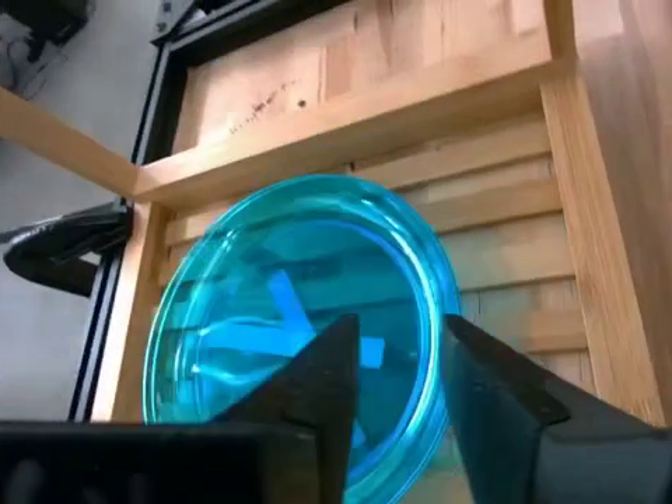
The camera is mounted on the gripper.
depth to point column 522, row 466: 6.2 centimeters
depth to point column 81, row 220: 28.4 centimeters
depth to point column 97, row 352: 27.0 centimeters
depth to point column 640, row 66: 17.5 centimeters
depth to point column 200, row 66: 33.8 centimeters
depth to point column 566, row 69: 17.1 centimeters
